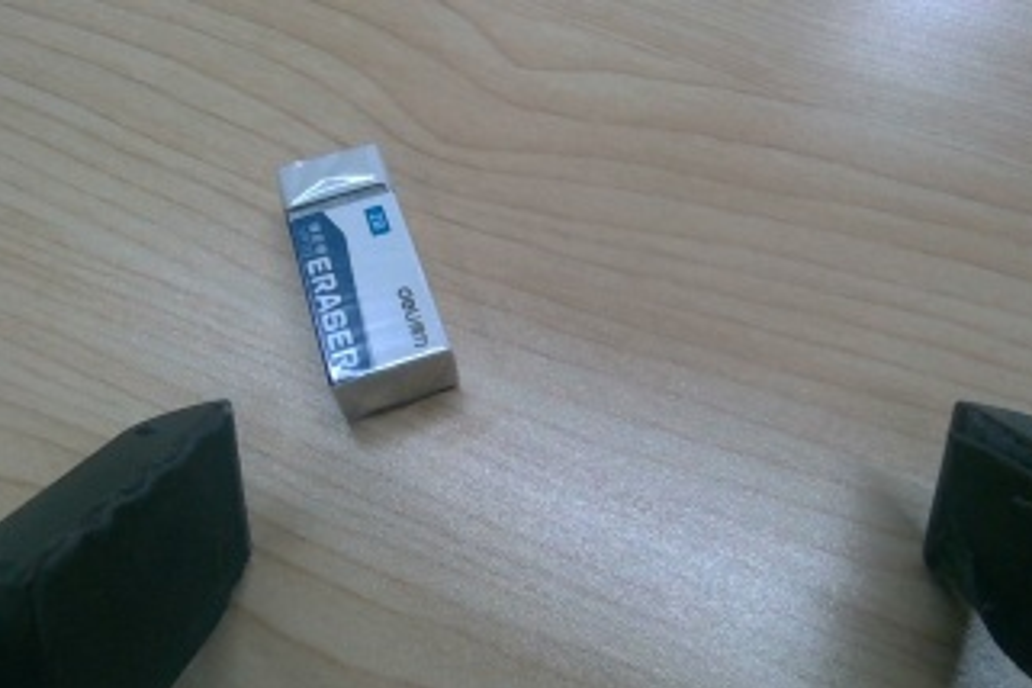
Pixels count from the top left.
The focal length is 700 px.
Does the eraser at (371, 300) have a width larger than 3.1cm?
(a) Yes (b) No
b
